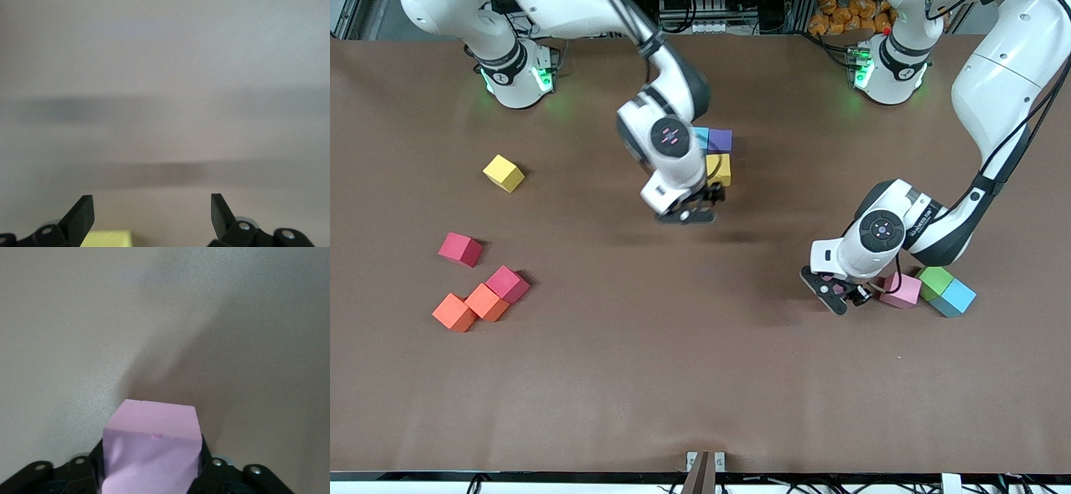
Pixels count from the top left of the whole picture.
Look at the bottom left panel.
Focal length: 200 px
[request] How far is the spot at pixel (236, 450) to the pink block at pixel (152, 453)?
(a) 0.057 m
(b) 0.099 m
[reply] (b) 0.099 m
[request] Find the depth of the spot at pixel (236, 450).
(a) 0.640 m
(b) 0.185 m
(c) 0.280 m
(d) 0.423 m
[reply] (b) 0.185 m
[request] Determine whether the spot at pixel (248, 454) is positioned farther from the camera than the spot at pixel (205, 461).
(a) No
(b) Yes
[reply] (b) Yes
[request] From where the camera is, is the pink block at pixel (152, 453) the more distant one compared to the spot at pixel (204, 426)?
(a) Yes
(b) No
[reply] (b) No
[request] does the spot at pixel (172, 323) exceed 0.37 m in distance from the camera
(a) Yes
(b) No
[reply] (b) No
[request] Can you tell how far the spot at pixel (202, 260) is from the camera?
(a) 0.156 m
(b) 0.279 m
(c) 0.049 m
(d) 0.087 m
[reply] (a) 0.156 m
